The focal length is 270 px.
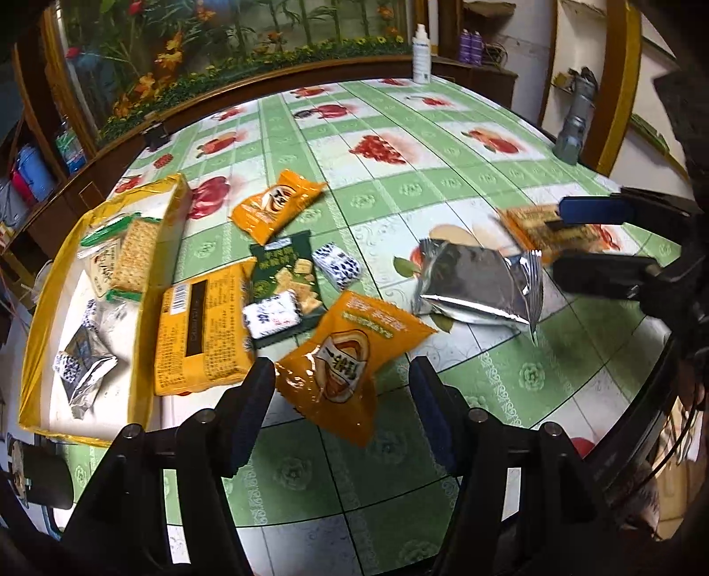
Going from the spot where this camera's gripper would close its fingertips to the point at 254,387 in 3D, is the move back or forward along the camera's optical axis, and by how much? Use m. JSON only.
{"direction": "back", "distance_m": 0.037}

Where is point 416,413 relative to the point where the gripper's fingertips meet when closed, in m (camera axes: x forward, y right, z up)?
(0.005, 0.041, -0.032)

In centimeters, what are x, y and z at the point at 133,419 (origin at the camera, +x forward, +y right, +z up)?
(11.1, -12.1, -7.5)

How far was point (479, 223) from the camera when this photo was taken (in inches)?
8.37

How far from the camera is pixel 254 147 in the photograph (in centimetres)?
34.6

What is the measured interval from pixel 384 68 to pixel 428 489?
5.028ft

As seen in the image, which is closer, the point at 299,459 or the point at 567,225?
the point at 299,459

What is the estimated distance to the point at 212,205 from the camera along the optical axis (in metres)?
0.269

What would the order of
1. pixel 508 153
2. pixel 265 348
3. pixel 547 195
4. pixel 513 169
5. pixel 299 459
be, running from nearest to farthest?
1. pixel 299 459
2. pixel 265 348
3. pixel 547 195
4. pixel 513 169
5. pixel 508 153

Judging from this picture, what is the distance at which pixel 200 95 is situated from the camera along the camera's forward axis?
89.8cm

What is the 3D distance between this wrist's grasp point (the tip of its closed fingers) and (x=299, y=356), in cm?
2.4

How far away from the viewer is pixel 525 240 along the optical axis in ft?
0.590

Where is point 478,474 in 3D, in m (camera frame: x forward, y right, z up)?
(0.050, 0.034, -0.045)

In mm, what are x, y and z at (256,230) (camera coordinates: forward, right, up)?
(216, -70, 50)

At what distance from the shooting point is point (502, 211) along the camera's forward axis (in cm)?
20.1

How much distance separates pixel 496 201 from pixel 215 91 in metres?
1.271

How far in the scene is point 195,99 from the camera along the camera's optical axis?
872 millimetres

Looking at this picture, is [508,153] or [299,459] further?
[508,153]

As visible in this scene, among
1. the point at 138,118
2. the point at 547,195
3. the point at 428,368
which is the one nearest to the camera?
the point at 428,368

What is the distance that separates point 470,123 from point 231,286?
17.08 inches

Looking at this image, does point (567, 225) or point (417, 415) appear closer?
point (417, 415)

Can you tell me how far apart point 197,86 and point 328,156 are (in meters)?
1.172

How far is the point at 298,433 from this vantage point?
0.135 meters

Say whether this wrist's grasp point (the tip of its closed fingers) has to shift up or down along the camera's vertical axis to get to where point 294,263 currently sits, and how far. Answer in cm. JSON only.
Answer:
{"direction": "up", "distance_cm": 5.4}

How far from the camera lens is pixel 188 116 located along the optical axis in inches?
36.30

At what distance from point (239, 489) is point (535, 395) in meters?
0.184

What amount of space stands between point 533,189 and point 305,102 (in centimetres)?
46.6
